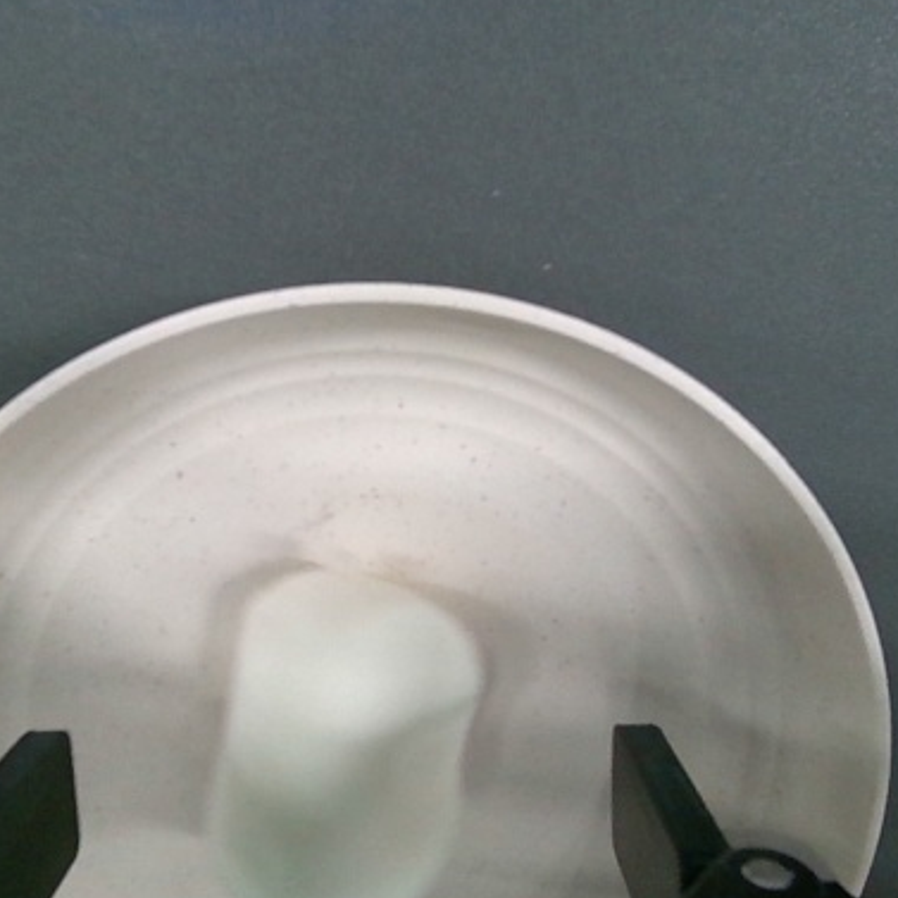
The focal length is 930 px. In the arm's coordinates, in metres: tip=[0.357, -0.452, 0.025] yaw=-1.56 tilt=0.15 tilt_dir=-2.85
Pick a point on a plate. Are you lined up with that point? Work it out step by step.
Plate: pixel (479, 451)
Where the gripper would land: (349, 705)
Offset right in the picture: about 0.028 m
Offset up in the picture: about 0.054 m
Picture right, in the arm's axes = (cos(yaw), sin(yaw)) = (cos(-1.56), sin(-1.56)) = (0.011, -1.000)
Picture up, in the arm's axes = (-sin(yaw), cos(yaw)) = (1.000, 0.011)
Move = offset right * picture right + offset up * picture up = 0.028 * (0.011, -1.000) + 0.054 * (1.000, 0.011) = (0.054, -0.027) m
New position = tip + move = (0.357, -0.452) + (0.054, -0.027) = (0.411, -0.479) m
Distance to move = sqrt(0.054^2 + (-0.027)^2) = 0.060 m
Lined up (within 0.02 m)? 0.060 >= 0.02, so no
